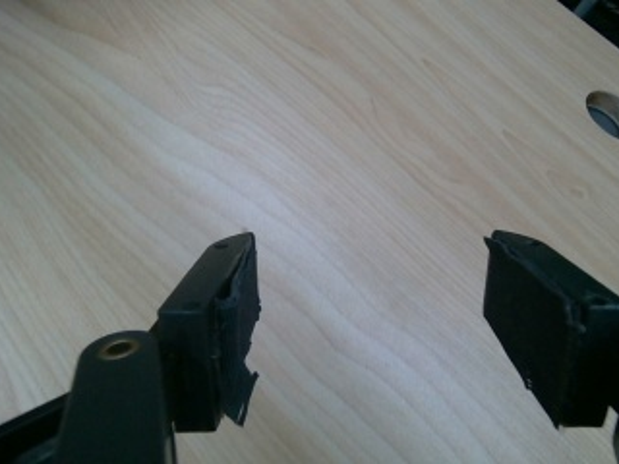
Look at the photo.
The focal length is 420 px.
Is the point at [577, 211] out past 50cm from the camera? Answer yes or no.
Answer:
No.
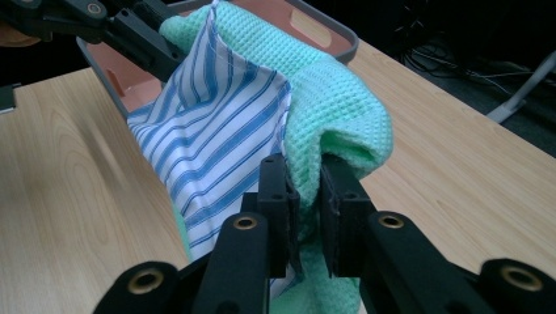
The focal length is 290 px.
Is the point at [421, 29] out past 100cm from the camera? Answer yes or no.
Answer:
Yes.
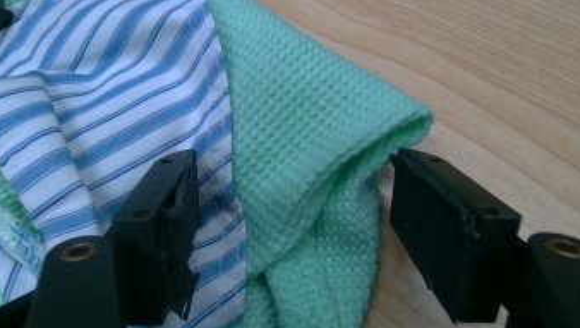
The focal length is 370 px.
Is the point at [69, 50] out past 4cm from the camera? Answer yes or no.
Answer:
Yes.
